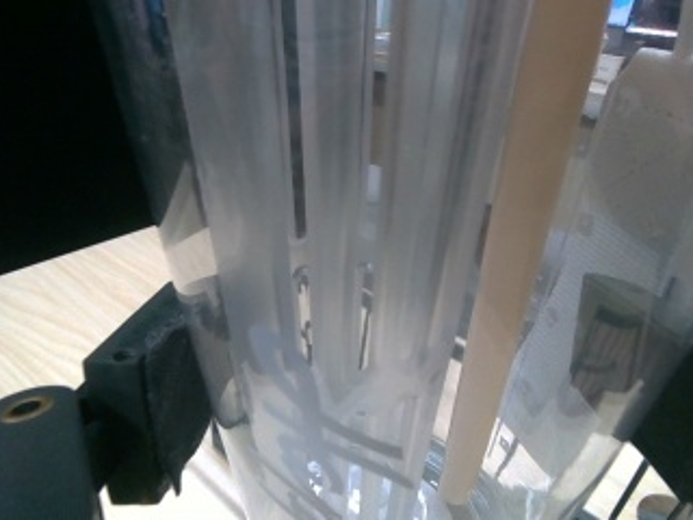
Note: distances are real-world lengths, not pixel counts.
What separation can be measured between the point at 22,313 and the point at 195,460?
22.1 centimetres

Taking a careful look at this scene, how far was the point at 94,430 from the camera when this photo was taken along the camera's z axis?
64 mm

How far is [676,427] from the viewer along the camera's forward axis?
7.1 centimetres

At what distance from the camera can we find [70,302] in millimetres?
415

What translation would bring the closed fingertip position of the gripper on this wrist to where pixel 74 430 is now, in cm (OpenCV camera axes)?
(-4.5, 1.4, -5.5)

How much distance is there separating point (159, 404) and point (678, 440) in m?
0.079

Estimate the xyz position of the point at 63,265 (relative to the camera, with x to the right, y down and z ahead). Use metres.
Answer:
(-0.274, 0.005, 0.463)

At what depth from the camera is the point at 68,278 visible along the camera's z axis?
44.5cm

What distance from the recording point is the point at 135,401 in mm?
66

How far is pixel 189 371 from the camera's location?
0.078 meters

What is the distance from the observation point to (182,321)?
7.8cm

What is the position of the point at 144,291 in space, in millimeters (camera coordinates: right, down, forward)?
(-186, 29, 438)

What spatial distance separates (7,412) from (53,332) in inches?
14.85

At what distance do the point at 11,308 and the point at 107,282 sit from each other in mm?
75

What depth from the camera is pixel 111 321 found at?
400mm

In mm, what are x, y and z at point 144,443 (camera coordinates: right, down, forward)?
(-29, 26, 67)

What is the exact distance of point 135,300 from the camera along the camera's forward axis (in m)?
0.426
